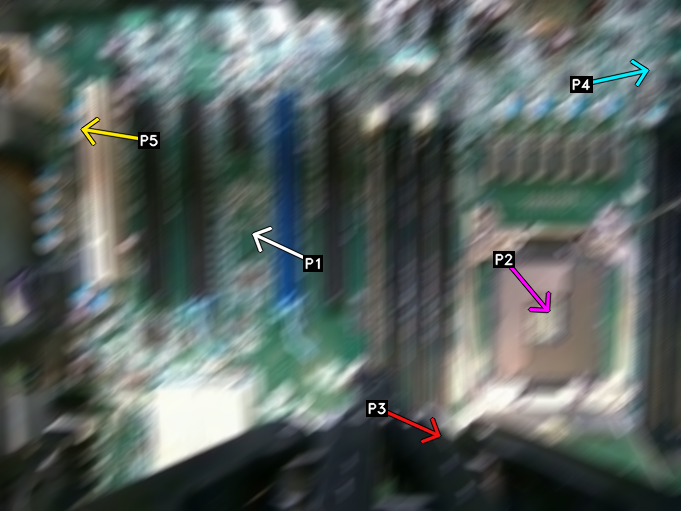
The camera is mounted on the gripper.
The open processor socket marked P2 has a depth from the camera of 7 in.
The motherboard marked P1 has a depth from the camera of 8 in.
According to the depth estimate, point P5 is 7 in from the camera.
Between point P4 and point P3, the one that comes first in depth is point P3.
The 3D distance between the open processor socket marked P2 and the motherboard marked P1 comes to 5 in.
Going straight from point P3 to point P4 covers 7 in.
